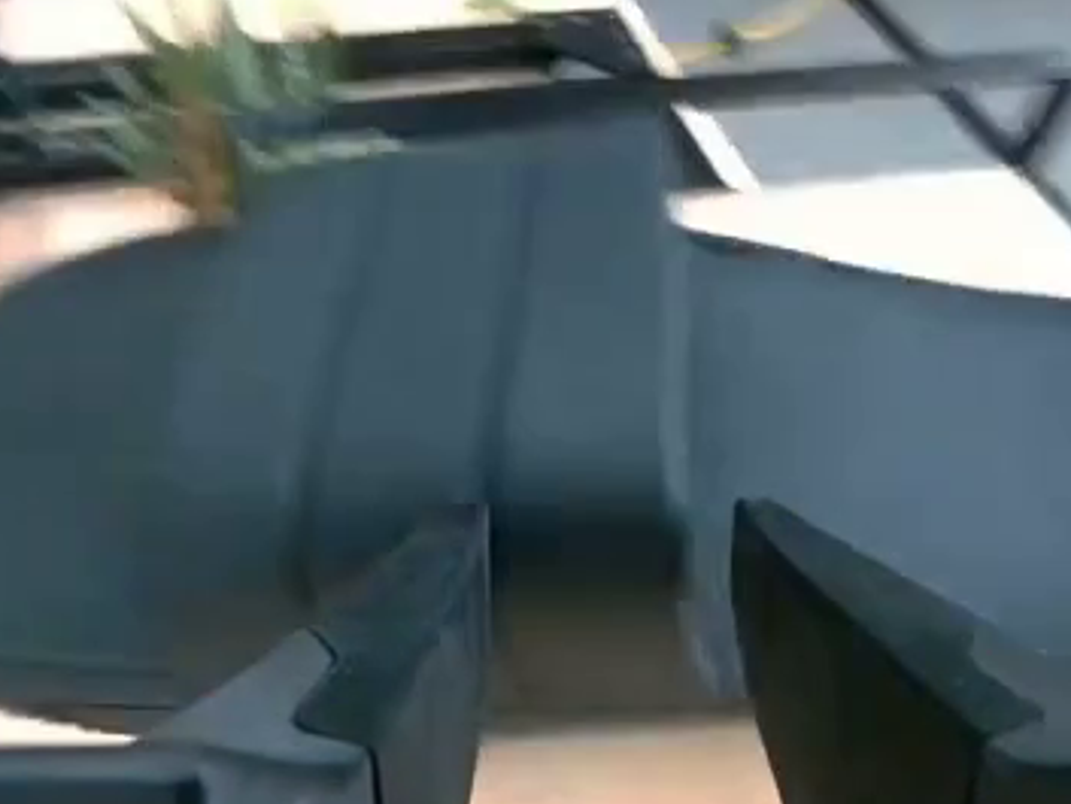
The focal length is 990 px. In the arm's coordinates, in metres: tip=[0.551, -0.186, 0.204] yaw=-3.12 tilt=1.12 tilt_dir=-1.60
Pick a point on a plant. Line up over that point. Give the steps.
Plant: pixel (213, 122)
Going straight down, the gripper lands: below the picture
Error right in the picture ≈ -0.104 m
Error up in the picture ≈ 0.208 m
Picture right, in the arm's axes = (cos(yaw), sin(yaw)) = (cos(-3.12), sin(-3.12)) = (-1.000, -0.022)
Picture up, in the arm's axes = (-sin(yaw), cos(yaw)) = (0.022, -1.000)
Move = error right × picture right + error up × picture up = -0.104 × (-1.000, -0.022) + 0.208 × (0.022, -1.000) = (0.109, -0.206) m
Goal = tip + move = (0.551, -0.186) + (0.109, -0.206) = (0.660, -0.392) m
Distance to move = √(0.109² + (-0.206)²) = 0.233 m
Lined up already (within 0.02 m)? 0.233 ≥ 0.02, so no
